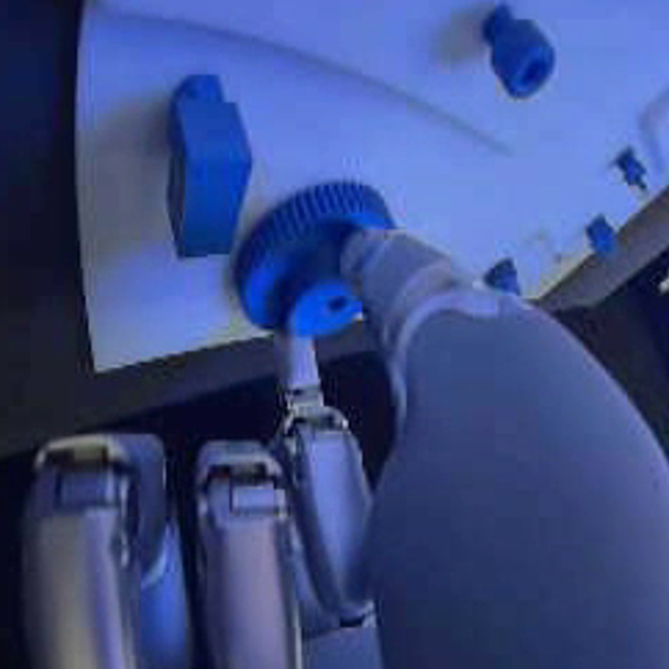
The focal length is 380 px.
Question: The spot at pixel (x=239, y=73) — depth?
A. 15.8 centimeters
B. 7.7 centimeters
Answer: B

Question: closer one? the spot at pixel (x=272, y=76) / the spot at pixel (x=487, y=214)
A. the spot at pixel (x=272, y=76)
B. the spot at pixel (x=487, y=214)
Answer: A

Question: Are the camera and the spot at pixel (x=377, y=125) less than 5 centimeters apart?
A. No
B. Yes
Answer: A

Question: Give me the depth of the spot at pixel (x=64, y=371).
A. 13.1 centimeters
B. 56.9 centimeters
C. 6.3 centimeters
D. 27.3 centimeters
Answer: A

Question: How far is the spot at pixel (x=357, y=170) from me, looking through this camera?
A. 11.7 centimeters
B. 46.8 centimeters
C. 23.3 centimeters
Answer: A

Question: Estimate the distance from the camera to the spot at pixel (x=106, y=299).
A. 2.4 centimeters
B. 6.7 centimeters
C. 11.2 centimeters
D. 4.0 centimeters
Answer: C

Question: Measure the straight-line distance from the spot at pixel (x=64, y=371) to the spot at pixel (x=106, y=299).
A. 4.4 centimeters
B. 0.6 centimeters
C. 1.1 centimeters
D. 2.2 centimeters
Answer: A

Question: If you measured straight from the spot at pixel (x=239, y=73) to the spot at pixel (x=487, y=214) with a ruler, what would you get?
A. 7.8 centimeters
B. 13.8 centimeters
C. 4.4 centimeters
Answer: B

